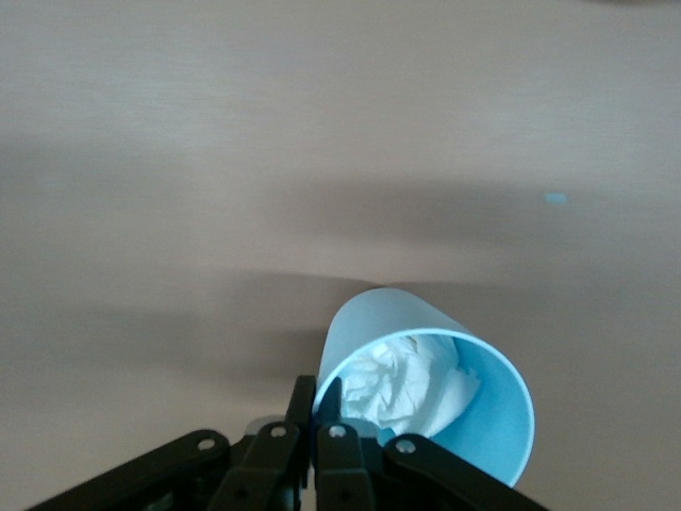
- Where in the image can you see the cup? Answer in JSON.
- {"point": [492, 431]}
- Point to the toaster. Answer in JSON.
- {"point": null}
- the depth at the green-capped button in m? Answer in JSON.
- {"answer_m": null}
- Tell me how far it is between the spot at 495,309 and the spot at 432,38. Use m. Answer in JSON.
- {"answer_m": 0.141}
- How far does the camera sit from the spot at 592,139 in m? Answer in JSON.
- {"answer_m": 0.207}
